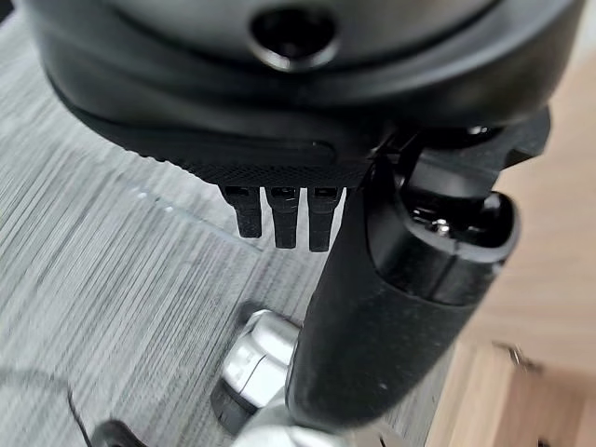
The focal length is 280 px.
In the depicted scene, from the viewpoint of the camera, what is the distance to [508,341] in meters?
0.498

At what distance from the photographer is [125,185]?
1.724ft

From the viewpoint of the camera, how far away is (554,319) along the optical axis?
367mm

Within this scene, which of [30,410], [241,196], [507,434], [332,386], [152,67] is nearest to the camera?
[152,67]

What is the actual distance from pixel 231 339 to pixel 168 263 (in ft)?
0.611

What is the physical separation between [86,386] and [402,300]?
2.037 feet

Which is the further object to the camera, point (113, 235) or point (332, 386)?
point (113, 235)

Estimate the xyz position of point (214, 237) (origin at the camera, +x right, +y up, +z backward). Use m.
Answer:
(-0.189, -0.008, -0.551)

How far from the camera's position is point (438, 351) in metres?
0.072

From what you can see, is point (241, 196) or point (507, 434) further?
point (507, 434)

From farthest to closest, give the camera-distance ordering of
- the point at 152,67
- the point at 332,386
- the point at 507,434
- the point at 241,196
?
the point at 507,434 → the point at 241,196 → the point at 332,386 → the point at 152,67

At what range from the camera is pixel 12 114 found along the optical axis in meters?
0.486

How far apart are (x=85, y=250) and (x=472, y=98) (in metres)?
0.622

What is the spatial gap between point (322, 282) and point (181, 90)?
2.21 inches

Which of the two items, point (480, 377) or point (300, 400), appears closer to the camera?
point (300, 400)

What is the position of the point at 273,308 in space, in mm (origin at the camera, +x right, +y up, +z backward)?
(-76, -149, -560)

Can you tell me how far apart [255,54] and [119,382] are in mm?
614

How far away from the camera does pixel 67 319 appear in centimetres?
47.9

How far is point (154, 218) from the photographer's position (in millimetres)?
532

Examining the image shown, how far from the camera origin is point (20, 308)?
465 mm

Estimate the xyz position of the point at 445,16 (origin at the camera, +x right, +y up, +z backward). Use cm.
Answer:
(1.9, 3.0, -3.9)

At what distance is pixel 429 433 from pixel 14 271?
2.762 feet

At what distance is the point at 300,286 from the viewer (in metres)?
0.578
